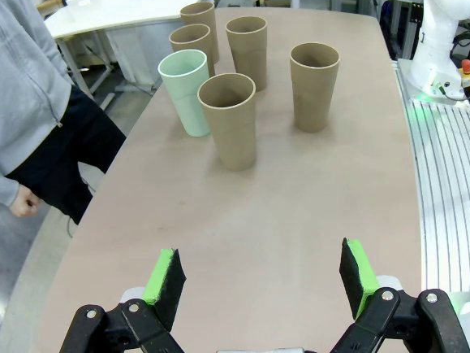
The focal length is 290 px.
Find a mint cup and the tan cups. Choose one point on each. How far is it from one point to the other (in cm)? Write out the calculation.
Mint cup: at (186, 92), depth ≈ 50.0 cm
Tan cups: at (229, 119), depth ≈ 42.3 cm
Difference in the image plane ≈ 9.8 cm
Depth difference = 50.0 − 42.3 = 7.7 cm
Straight-line distance = √(difference in the image plane² + depth difference²) = √(9.8² + 7.7²) = 12.5 cm
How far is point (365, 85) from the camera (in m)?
0.65
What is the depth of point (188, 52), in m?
0.52
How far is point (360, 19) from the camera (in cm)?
87.8
